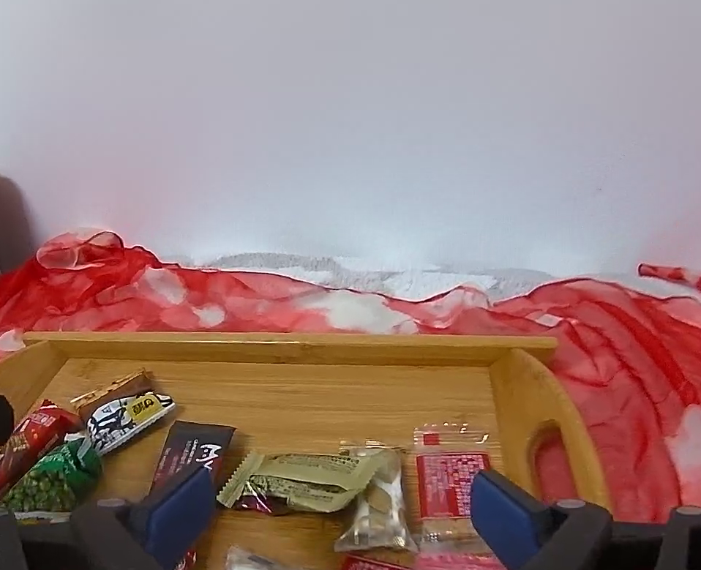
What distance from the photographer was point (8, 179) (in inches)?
23.98

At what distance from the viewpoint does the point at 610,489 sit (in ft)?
0.81

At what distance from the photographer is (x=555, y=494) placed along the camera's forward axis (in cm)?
22.6

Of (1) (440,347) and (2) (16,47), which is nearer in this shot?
(1) (440,347)

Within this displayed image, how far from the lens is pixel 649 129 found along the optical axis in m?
0.47

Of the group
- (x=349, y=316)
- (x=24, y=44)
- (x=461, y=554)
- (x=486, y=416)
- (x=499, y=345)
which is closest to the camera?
(x=461, y=554)

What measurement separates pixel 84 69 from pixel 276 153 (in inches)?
9.79

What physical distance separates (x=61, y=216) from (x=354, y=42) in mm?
419

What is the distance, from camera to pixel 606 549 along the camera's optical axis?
78 millimetres

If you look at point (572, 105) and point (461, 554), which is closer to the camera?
point (461, 554)

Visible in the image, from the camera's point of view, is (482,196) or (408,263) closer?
(482,196)

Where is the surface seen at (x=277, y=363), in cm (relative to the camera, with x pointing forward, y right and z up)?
(35.1, -4.7, -5.0)

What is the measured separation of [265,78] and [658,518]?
49.7 centimetres

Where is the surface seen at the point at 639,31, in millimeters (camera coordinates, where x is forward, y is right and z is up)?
(432, 274, 250)

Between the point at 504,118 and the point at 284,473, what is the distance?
1.322 ft

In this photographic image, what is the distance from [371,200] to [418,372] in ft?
0.88

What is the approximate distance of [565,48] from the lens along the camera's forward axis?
45.8 cm

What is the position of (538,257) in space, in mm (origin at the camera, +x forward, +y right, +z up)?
(558, 199, 31)

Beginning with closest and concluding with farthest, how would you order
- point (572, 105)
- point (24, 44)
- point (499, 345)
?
point (499, 345), point (572, 105), point (24, 44)

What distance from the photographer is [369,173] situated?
1.804 ft

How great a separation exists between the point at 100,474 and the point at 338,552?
13.9 cm

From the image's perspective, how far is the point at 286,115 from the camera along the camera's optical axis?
1.754 feet

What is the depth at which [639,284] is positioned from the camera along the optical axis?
49.3cm
